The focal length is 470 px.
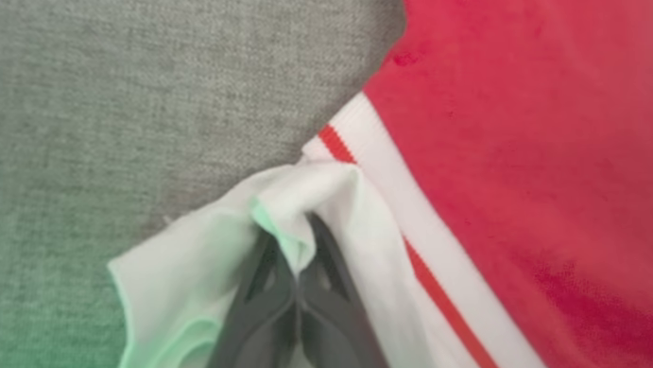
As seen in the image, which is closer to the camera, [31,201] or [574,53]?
[31,201]

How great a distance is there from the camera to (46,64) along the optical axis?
8.6cm

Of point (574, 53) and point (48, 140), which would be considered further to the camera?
point (574, 53)

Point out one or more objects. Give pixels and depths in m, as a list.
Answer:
- sleeve (192, 269): 0.082 m

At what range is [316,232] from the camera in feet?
0.283

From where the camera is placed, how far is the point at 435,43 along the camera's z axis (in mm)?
109

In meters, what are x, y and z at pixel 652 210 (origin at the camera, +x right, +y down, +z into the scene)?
(0.081, 0.007, 0.119)

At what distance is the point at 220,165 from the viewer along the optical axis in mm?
93

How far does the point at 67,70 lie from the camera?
8.7 centimetres

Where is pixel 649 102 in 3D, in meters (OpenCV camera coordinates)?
(0.086, -0.022, 0.124)

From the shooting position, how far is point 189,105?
0.093 metres

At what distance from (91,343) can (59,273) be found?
1.4 cm

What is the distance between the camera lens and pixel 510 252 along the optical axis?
10.4cm

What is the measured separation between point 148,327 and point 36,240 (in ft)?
0.088

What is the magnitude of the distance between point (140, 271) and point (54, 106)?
3.7 cm

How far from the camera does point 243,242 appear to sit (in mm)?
85

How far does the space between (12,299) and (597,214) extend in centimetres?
12.5
